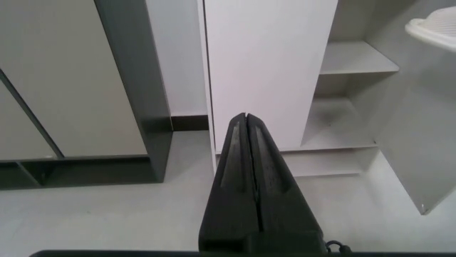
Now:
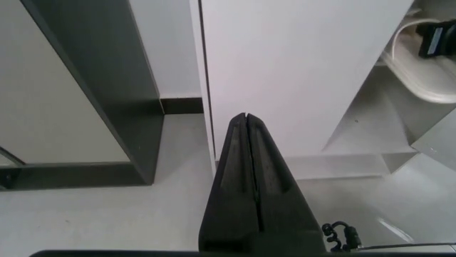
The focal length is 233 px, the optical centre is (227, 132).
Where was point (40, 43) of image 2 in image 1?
[105, 53]
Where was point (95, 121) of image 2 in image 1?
[127, 115]
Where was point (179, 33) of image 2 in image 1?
[189, 63]
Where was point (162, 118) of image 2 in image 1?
[171, 134]
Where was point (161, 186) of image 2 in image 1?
[170, 184]
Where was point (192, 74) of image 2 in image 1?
[197, 95]
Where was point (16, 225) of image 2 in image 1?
[45, 215]
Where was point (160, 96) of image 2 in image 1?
[171, 114]
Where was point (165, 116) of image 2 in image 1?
[174, 132]
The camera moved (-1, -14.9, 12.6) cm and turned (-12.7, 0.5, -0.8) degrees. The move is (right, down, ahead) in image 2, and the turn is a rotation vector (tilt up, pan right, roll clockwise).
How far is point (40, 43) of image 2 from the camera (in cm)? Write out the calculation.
Match in image 1: (105, 53)
Lens distortion: small
Corrected for the turn = (105, 53) rotated by (12.7, -0.5, 0.8) degrees = (90, -13)
Shift in y = -13 − 43 = -56 px
Pixels from centre = -13 − 132 = -145 px
Depth = (focal length × move down − pixels from centre × move ahead) / shift = (233 × (-14.9) − (-145) × 12.6) / (-56) = (-3471.7 − (-1827)) / (-56) = -1644.7 / (-56) = 29.4 cm
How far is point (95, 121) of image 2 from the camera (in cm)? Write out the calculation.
Match in image 1: (127, 115)
Lens distortion: small
Corrected for the turn = (127, 115) rotated by (12.7, -0.5, 0.8) degrees = (121, 60)
Shift in y = 60 − 121 = -61 px
Pixels from centre = 60 − 132 = -72 px
Depth = (focal length × move down − pixels from centre × move ahead) / shift = (233 × (-14.9) − (-72) × 12.6) / (-61) = (-3471.7 − (-907.2)) / (-61) = -2564.5 / (-61) = 42.0 cm
